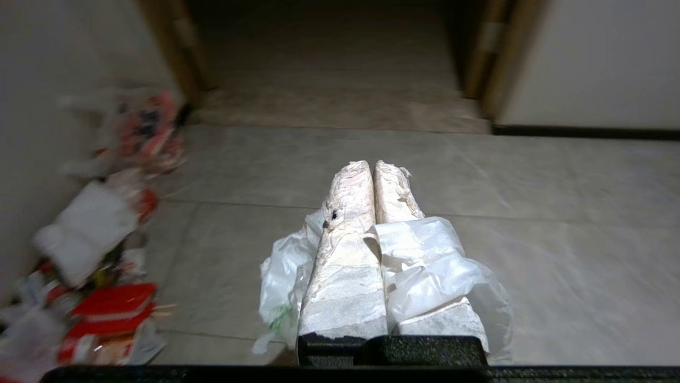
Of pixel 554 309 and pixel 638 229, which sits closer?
pixel 554 309

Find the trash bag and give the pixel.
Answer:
(431, 261)

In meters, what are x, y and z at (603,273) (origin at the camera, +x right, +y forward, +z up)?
(0.707, 0.913, -0.213)

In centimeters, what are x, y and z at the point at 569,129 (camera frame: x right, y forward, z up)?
(80.2, 118.9, 22.4)

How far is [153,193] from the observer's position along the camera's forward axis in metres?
1.088

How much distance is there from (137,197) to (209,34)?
109.0 cm

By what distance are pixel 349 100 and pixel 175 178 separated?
2.338 feet

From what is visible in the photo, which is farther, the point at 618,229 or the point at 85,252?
the point at 618,229

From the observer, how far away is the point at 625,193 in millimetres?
1058

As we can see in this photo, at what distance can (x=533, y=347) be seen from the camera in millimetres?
812

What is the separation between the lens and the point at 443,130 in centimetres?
125.7

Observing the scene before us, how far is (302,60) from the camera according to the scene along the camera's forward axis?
1.572 metres

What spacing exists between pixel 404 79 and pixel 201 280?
109.6 cm

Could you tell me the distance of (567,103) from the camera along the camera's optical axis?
1107mm

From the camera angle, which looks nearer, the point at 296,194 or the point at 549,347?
the point at 549,347

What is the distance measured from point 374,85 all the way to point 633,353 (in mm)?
1178

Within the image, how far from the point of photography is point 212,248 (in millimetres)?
1010

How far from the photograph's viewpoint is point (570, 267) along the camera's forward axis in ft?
3.036
